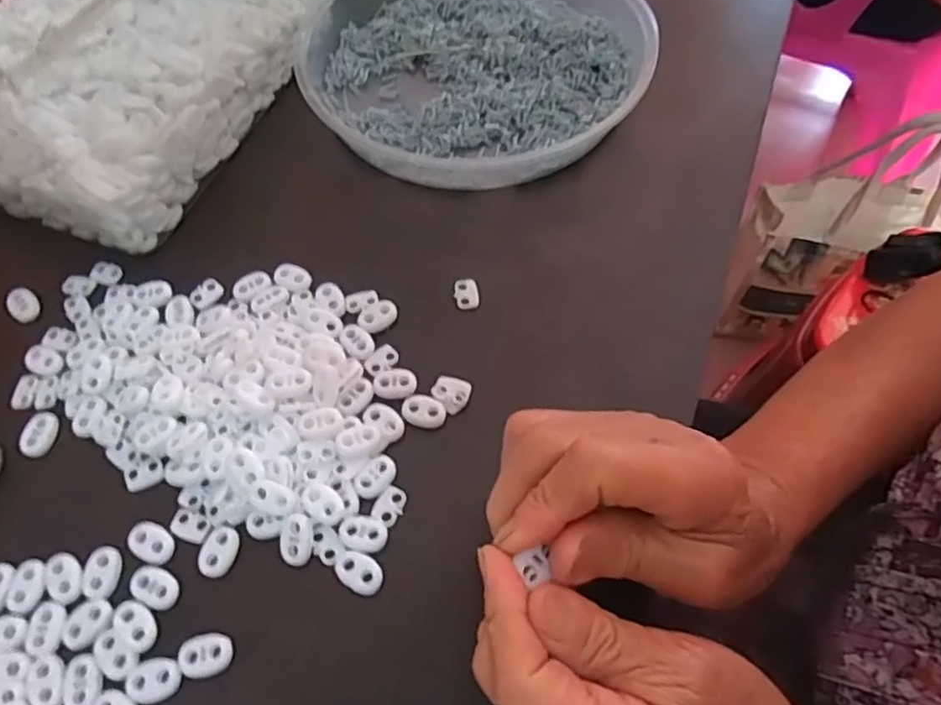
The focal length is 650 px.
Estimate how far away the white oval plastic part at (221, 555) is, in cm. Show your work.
Opposite edges: (231, 527), (206, 577)
Physical size ≈ 2.6 cm
Size in the image = √((231 − 206)² + (577 − 527)²) = 56 px
Depth = focal length × physical size / size in the image = 650 × 2.6 / 56 = 30.2 cm
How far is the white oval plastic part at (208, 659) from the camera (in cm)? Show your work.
Opposite edges: (177, 655), (233, 655)
Physical size ≈ 2.4 cm
Size in the image = 233 − 177 = 56 px
Depth = focal length × physical size / size in the image = 650 × 2.4 / 56 = 27.9 cm
